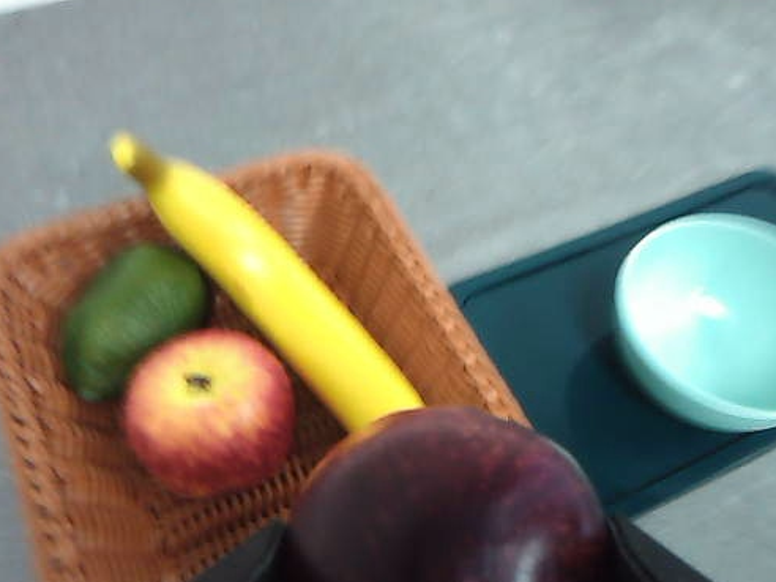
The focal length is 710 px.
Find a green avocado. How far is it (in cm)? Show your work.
Position in the image: (133, 309)
Edge pixels: (64, 369), (192, 261)
Size in the image = sqrt((192 - 64)^2 + (369 - 261)^2) = 167 px
Real size ≈ 7.5 cm
Depth = focal length * real size / size in the image = 710 * 7.5 / 167 = 31.9 cm
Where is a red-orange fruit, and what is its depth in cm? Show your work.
Position in the image: (207, 410)
Edge pixels: (188, 334), (227, 490)
Size in the image = sqrt((227 - 188)^2 + (490 - 334)^2) = 161 px
Real size ≈ 6.9 cm
Depth = focal length * real size / size in the image = 710 * 6.9 / 161 = 30.4 cm
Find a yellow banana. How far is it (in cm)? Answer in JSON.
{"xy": [267, 283], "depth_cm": 33.6}
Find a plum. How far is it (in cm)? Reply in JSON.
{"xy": [451, 578], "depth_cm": 9.2}
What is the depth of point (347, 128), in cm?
48.4
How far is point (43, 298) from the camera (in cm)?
34.3
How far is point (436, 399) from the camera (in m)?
0.347
